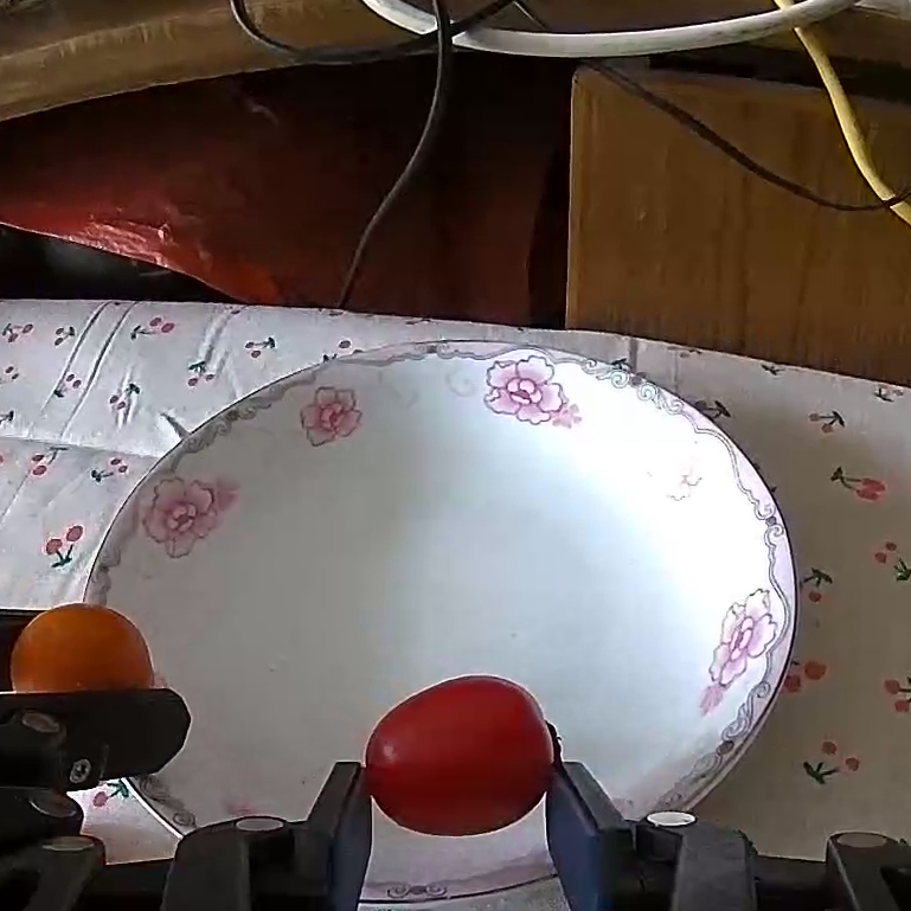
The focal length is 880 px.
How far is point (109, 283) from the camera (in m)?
0.39
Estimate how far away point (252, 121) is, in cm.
37.4
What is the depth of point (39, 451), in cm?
30.8
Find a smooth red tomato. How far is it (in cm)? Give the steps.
Pixel: (460, 771)
Edge pixels: (435, 685), (484, 834)
Apparent span = √((484 - 435)² + (834 - 685)²) = 157 px
Physical span ≈ 2.7 cm
Distance = focal length × physical span / apparent span = 880 × 2.7 / 157 = 15.1 cm
